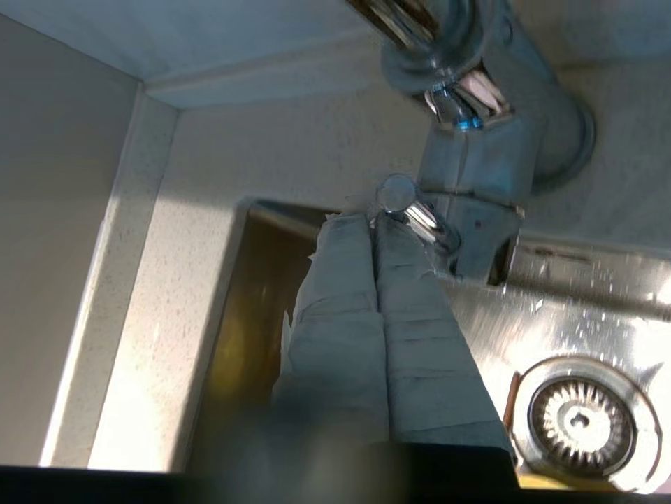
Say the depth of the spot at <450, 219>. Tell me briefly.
Approximately 177mm.
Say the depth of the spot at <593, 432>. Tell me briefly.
Approximately 376mm.
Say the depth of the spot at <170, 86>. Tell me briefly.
Approximately 470mm.
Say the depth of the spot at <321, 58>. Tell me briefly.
Approximately 312mm.
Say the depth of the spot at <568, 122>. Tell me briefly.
Approximately 199mm.
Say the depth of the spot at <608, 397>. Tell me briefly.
Approximately 373mm.
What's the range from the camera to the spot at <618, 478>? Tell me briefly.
Looks like 361mm.
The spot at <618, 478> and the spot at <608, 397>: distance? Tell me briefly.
Best guess: 61mm.
